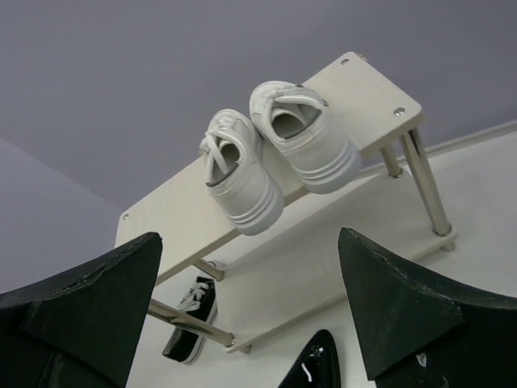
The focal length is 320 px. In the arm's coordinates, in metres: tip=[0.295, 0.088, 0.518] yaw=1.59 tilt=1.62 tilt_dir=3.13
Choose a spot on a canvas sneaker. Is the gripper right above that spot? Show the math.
Canvas sneaker: at (292, 116)
Where the gripper would land: below the image
Gap right in the image ≈ -0.011 m
Gap up in the image ≈ 0.231 m
Image right, in the arm's axes = (cos(yaw), sin(yaw)) = (cos(1.59), sin(1.59)) = (-0.019, 1.000)
Image up, in the arm's axes = (-sin(yaw), cos(yaw)) = (-1.000, -0.019)
Move = gap right * image right + gap up * image up = -0.011 * (-0.019, 1.000) + 0.231 * (-1.000, -0.019) = (-0.231, -0.015) m
New position = tip + move = (0.295, 0.088) + (-0.231, -0.015) = (0.064, 0.073) m
Distance to move = sqrt((-0.231)^2 + (-0.015)^2) = 0.231 m
Lined up (within 0.02 m)? 0.231 >= 0.02, so no
